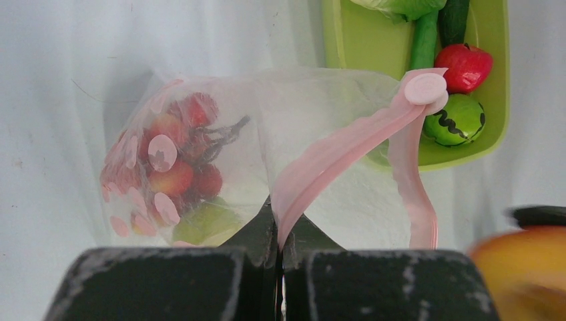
Query: How far forward, along the gripper's axis, is the green watermelon located at (454,120) from the tips of the jaws?
Result: 0.225m ahead.
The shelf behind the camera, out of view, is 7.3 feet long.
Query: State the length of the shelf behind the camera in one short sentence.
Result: The shelf is 7.3 feet long.
Query: What is the lateral distance, with direction, from the gripper tips to the green watermelon located at (454,120)?
Result: It's 0.244m to the right.
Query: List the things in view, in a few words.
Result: clear bag with pink trim, red and yellow-green produce, green bin, leafy and green vegetables, striped green ball, blurry orange object, black gripper
Query: In this wrist-cam shot, is the yellow-green pear located at (207,224) right of the fingers?
Result: No
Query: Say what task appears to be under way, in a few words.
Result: bagging produce
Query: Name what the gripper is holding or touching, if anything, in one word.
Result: bag
Query: Please estimate how far the yellow-green pear located at (207,224) lies ahead of the gripper tips along its pointing axis.
Result: Roughly 0.090m.
